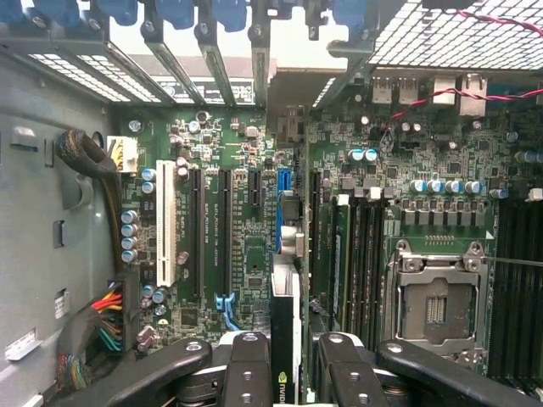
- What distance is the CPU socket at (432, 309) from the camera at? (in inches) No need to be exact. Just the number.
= 10
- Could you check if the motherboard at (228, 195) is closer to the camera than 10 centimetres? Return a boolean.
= False
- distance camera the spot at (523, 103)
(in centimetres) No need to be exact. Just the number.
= 23
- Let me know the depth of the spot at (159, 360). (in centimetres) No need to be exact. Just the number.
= 9
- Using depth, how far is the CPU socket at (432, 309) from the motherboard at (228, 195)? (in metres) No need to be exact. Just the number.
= 0.17
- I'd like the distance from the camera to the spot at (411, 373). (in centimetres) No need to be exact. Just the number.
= 9
